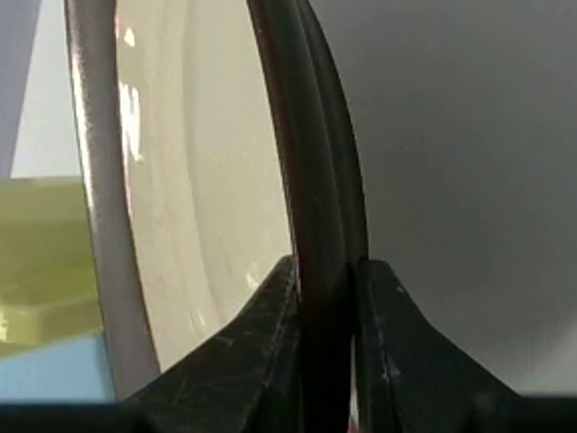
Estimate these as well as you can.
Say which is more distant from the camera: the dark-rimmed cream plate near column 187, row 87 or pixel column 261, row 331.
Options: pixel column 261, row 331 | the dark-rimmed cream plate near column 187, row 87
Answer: the dark-rimmed cream plate near column 187, row 87
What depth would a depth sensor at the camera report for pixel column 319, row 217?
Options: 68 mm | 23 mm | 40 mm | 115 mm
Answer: 115 mm
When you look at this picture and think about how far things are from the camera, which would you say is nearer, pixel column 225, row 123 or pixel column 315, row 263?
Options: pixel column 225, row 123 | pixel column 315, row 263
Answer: pixel column 315, row 263
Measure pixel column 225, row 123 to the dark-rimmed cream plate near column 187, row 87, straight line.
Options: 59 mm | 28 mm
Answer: 28 mm
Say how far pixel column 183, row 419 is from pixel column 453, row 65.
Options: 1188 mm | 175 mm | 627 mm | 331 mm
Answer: 175 mm
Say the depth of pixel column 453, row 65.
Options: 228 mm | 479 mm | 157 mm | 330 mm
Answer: 228 mm
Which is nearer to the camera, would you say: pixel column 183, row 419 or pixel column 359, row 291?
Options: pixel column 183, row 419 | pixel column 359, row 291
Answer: pixel column 183, row 419
